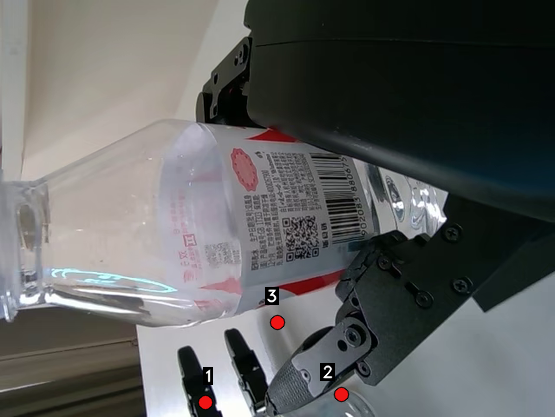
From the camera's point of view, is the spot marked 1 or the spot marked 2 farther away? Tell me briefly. It would be the spot marked 1.
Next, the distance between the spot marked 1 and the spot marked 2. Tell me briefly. I get 5.6 inches.
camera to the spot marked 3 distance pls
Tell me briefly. That's 15.3 inches.
